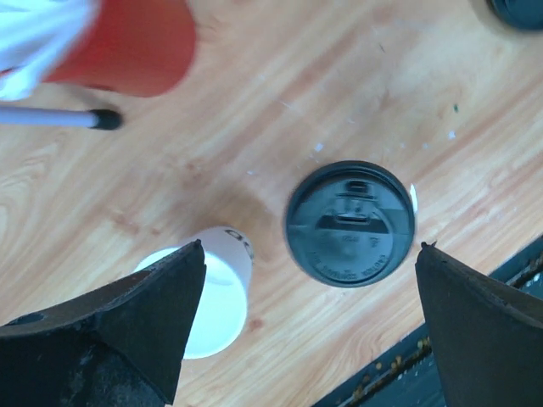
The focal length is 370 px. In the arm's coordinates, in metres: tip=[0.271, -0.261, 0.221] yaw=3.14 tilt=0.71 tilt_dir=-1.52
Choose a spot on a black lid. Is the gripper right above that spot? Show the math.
Black lid: at (350, 215)
Spot straight below the gripper: (316, 209)
Error right in the picture ≈ 0.023 m
Error up in the picture ≈ -0.004 m
Picture right, in the arm's axes = (cos(yaw), sin(yaw)) = (cos(3.14), sin(3.14)) = (-1.000, 0.002)
Picture up, in the arm's axes = (-sin(yaw), cos(yaw)) = (-0.002, -1.000)
Move = error right × picture right + error up × picture up = 0.023 × (-1.000, 0.002) + (-0.004) × (-0.002, -1.000) = (-0.023, 0.004) m
Target = tip + move = (0.271, -0.261) + (-0.023, 0.004) = (0.248, -0.257) m
Distance to move = √((-0.023)² + 0.004²) = 0.023 m
Lined up (within 0.02 m)? 0.023 ≥ 0.02, so no
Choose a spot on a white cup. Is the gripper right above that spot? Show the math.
White cup: at (221, 317)
Spot straight below the gripper: (316, 209)
Error right in the picture ≈ -0.069 m
Error up in the picture ≈ -0.085 m
Picture right, in the arm's axes = (cos(yaw), sin(yaw)) = (cos(3.14), sin(3.14)) = (-1.000, 0.002)
Picture up, in the arm's axes = (-sin(yaw), cos(yaw)) = (-0.002, -1.000)
Move = error right × picture right + error up × picture up = -0.069 × (-1.000, 0.002) + (-0.085) × (-0.002, -1.000) = (0.069, 0.085) m
Target = tip + move = (0.271, -0.261) + (0.069, 0.085) = (0.340, -0.176) m
Distance to move = √(0.069² + 0.085²) = 0.109 m
Lined up (within 0.02 m)? 0.109 ≥ 0.02, so no
